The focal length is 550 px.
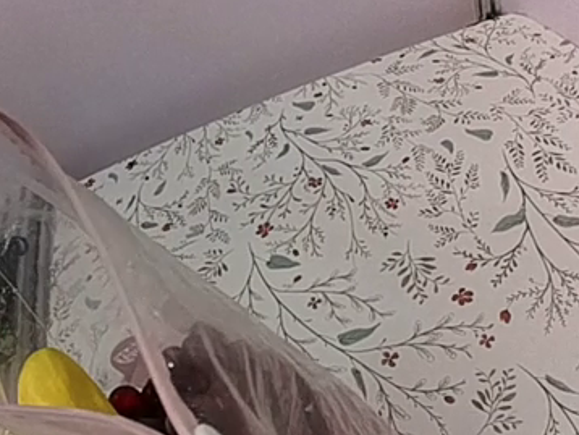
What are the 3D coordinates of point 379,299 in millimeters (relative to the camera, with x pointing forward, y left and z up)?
(446, -74, -67)

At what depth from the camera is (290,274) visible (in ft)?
1.619

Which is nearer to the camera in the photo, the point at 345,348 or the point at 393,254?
the point at 345,348

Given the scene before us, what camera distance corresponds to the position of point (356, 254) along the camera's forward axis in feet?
1.603

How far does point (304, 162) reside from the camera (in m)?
0.602

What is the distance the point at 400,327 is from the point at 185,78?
456mm

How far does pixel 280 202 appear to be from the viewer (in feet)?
1.851

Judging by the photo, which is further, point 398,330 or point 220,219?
point 220,219

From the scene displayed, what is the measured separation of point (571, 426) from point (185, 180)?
0.483 metres

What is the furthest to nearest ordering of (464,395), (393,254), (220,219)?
(220,219) → (393,254) → (464,395)

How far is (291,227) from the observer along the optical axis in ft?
1.759

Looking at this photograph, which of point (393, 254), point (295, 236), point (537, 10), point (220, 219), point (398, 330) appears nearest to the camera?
point (398, 330)

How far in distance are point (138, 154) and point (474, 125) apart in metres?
0.452

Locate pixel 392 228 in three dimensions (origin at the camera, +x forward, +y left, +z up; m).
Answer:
(0.498, -0.094, -0.010)

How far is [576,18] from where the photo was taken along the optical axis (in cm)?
60.5

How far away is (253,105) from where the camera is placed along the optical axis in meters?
0.718

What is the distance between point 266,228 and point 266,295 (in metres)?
0.083

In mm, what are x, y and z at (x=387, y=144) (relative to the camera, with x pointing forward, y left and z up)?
(584, -105, 78)

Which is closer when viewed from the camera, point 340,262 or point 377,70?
point 340,262

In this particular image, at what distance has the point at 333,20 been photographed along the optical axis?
2.382 ft

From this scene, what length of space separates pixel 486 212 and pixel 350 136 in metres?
0.191

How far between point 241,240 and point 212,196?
8.6 centimetres

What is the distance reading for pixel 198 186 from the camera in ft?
2.046
